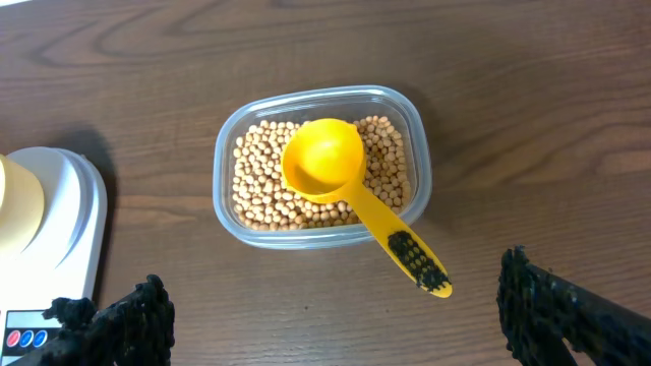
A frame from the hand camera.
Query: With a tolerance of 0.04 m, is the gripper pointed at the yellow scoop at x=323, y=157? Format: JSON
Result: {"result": true}
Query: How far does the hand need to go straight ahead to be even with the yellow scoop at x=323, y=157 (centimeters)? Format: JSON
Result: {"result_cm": 18.1}
